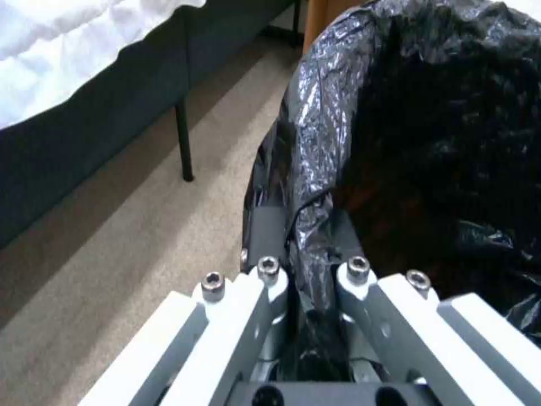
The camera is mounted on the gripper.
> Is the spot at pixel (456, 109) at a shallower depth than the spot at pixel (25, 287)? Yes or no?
Yes
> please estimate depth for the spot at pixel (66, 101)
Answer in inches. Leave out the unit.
13.2
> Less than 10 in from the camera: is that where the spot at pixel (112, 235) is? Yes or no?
No
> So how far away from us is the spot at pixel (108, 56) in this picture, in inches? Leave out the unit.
12.6
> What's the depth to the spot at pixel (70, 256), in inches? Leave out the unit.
21.8
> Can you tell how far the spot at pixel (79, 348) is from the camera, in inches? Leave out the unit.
17.7
